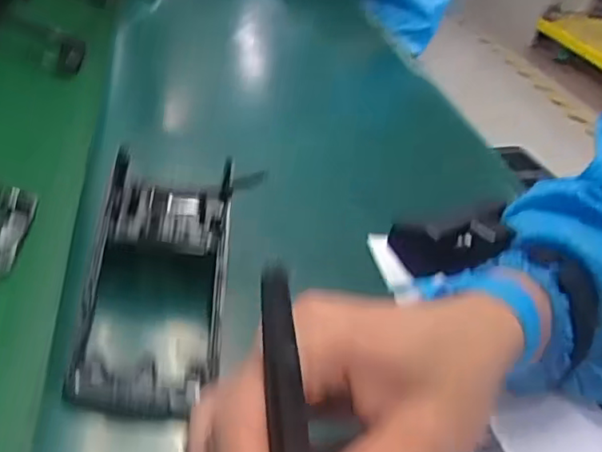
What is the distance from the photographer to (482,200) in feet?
4.498

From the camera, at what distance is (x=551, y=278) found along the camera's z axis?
0.953 feet

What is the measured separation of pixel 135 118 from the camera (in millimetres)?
1056

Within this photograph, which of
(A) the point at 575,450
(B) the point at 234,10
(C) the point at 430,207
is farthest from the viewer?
(C) the point at 430,207

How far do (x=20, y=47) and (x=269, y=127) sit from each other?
634 mm

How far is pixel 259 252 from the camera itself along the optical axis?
1.314 metres

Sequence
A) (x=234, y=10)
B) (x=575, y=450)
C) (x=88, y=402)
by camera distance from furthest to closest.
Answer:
(x=234, y=10) > (x=575, y=450) > (x=88, y=402)

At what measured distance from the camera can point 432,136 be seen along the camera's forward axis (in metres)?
1.265

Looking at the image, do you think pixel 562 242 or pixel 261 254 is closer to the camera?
pixel 562 242

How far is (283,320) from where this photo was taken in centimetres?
18.0

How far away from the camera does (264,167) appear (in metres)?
1.218

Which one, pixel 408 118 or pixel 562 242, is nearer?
pixel 562 242

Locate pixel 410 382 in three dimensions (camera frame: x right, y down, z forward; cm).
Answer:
(3.7, 5.3, 20.3)

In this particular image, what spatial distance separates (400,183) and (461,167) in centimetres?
14.0

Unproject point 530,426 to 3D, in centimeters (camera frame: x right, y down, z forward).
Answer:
(11.4, 10.0, 30.6)

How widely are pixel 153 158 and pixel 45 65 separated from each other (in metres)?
0.571

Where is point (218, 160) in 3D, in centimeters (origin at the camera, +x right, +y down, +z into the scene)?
(-16.9, -13.4, 117.9)

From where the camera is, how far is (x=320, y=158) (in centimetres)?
123.7

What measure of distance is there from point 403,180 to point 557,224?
988 millimetres

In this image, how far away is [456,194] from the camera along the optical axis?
1.369 m

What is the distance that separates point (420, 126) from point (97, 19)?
2.305 ft

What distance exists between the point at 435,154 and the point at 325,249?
0.319 m

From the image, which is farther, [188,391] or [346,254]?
[346,254]
